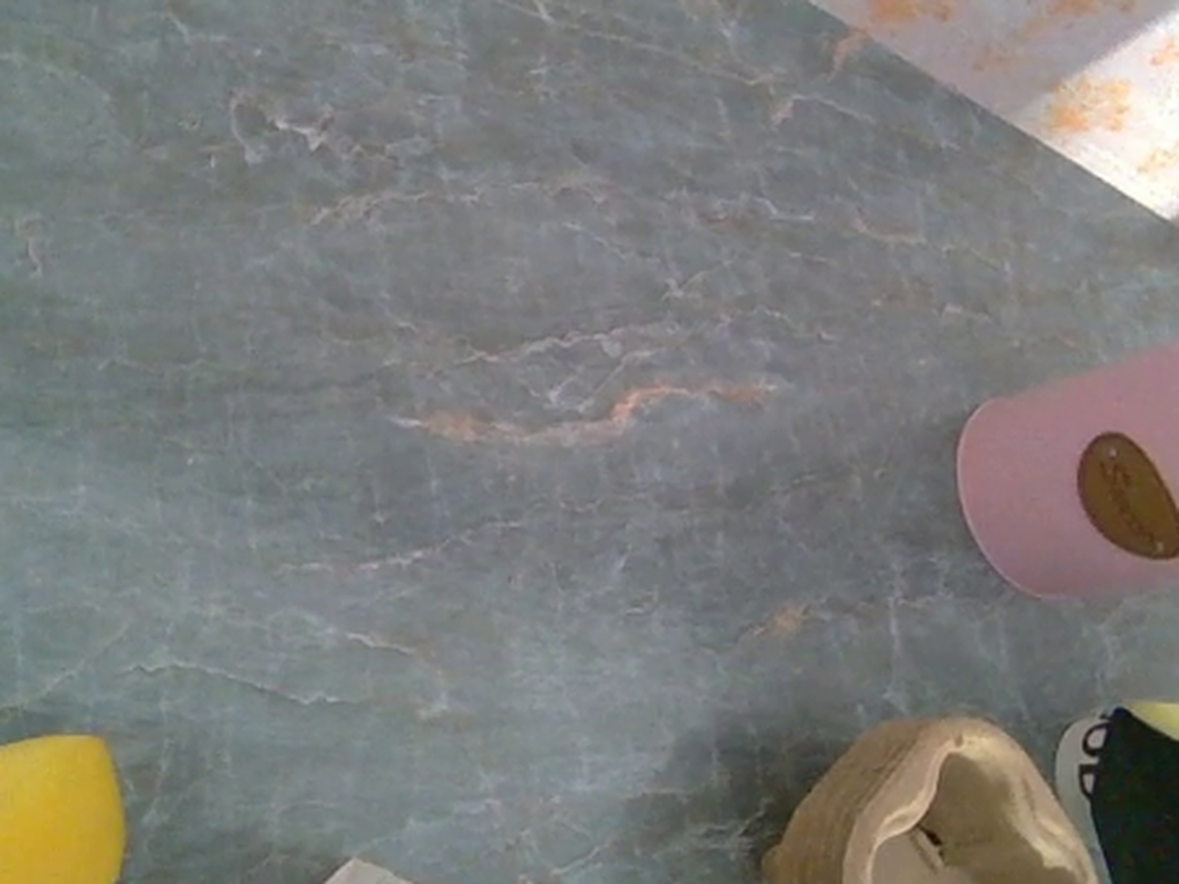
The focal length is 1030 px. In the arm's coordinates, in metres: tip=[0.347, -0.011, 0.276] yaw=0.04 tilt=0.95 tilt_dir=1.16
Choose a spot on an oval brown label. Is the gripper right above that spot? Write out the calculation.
Oval brown label: pixel (1128, 499)
Where the gripper would land: (159, 770)
Offset right in the image ≈ 0.356 m
Offset up in the image ≈ 0.106 m
Image right, in the arm's axes = (cos(yaw), sin(yaw)) = (cos(0.04), sin(0.04)) = (0.999, 0.040)
Image up, in the arm's axes = (-sin(yaw), cos(yaw)) = (-0.040, 0.999)
Move = offset right × image right + offset up × image up = 0.356 × (0.999, 0.040) + 0.106 × (-0.040, 0.999) = (0.351, 0.120) m
New position = tip + move = (0.347, -0.011) + (0.351, 0.120) = (0.698, 0.109) m
Length of the move = √(0.351² + 0.120²) = 0.371 m
Lined up (within 0.02 m)? 0.371 ≥ 0.02, so no
